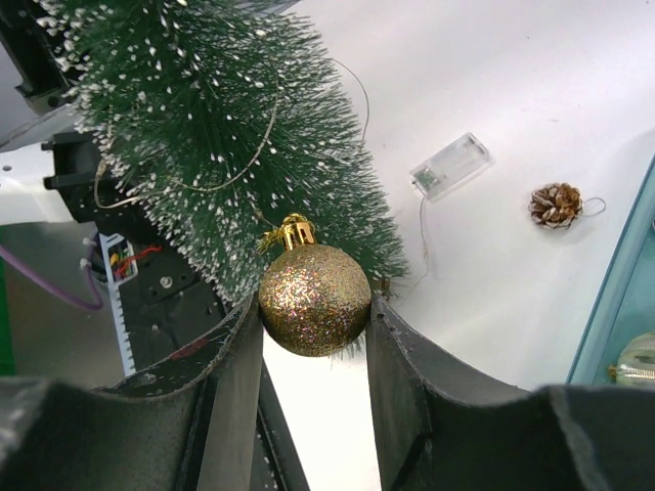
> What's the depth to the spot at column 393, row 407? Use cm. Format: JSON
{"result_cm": 8.6}
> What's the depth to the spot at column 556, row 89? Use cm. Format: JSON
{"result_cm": 42.7}
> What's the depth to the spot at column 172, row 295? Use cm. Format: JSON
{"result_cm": 46.0}
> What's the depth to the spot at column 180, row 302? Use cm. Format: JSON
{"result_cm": 45.6}
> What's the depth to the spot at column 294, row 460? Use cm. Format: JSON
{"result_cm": 37.5}
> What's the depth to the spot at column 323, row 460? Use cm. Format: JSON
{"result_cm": 36.7}
